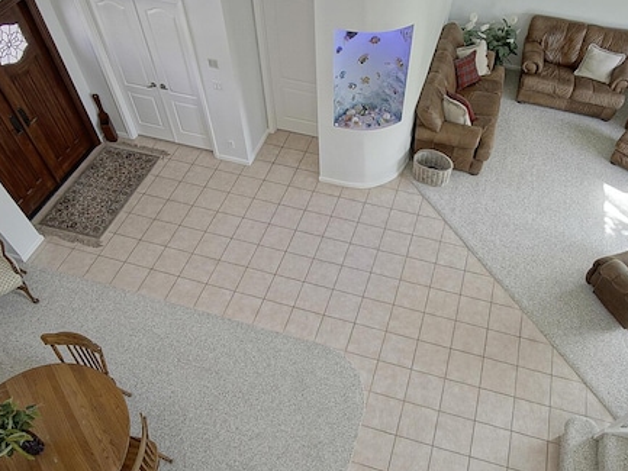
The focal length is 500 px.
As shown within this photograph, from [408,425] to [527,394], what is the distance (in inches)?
46.3

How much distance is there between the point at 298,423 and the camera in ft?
14.5

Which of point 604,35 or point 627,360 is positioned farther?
point 604,35

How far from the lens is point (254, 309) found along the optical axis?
524cm

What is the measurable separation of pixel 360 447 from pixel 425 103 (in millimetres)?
3858

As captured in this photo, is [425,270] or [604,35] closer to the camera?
[425,270]

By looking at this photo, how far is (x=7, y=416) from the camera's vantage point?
324cm

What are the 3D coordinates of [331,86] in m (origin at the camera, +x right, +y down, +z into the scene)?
(0.19, -1.56, 5.36)

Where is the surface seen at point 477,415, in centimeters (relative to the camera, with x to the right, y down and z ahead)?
(150, 164, 442)

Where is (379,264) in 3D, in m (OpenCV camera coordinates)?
(0.74, 0.33, 5.58)

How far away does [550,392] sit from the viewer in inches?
178

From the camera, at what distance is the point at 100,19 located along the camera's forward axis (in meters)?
5.84

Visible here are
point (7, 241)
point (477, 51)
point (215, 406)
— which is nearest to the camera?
point (215, 406)

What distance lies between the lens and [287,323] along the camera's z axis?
16.8ft

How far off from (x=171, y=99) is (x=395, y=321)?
383 cm

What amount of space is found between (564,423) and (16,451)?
171 inches

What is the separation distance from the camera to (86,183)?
652 cm

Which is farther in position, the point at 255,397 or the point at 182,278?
the point at 182,278

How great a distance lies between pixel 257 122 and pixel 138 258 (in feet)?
7.54

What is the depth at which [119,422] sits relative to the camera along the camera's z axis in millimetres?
3640

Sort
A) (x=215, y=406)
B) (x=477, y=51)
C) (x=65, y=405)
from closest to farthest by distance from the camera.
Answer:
(x=65, y=405) < (x=215, y=406) < (x=477, y=51)

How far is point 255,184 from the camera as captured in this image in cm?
643

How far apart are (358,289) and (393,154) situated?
1.80 metres
